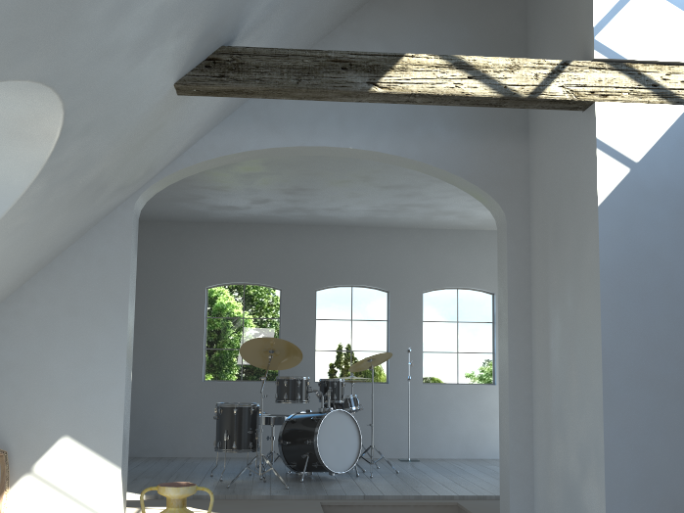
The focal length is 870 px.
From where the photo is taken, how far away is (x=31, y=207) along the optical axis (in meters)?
4.69

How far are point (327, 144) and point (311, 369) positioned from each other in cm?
538

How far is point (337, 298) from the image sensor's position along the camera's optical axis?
11.2 metres

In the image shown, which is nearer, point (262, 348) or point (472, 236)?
point (262, 348)

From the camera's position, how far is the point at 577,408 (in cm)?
505

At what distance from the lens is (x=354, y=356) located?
11120 mm

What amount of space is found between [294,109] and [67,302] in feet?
6.62

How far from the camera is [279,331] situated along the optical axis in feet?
36.3

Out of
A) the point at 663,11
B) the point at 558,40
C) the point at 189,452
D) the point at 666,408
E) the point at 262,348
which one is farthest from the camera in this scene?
the point at 189,452

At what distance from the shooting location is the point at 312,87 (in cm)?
479

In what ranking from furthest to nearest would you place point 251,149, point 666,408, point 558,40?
point 251,149 > point 558,40 > point 666,408

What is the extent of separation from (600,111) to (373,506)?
13.1 ft

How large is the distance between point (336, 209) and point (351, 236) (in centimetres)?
114

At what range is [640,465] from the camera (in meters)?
4.64

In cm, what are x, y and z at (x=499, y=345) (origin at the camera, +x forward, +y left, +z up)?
(618, -112, -63)

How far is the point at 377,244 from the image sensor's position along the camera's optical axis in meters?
11.2

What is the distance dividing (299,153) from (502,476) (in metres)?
2.68

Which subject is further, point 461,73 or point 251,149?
point 251,149

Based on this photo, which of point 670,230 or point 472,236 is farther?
point 472,236

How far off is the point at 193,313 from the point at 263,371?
115 cm

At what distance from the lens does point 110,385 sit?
571 cm

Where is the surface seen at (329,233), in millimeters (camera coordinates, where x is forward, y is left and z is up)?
(11198, 164, 296)

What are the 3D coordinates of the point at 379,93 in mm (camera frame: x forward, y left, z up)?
(4833, -207, 906)
